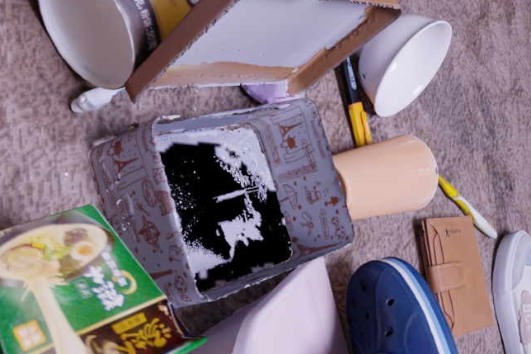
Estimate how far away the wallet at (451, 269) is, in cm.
84.2
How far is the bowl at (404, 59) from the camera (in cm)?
79.1
